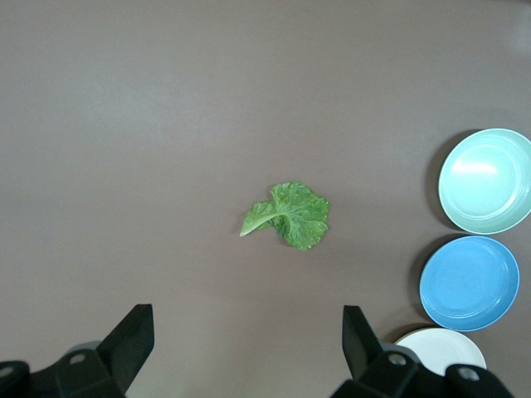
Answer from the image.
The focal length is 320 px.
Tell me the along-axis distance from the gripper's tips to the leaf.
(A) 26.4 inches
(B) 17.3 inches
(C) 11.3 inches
(B)
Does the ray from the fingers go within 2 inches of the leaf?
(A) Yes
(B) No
(B)
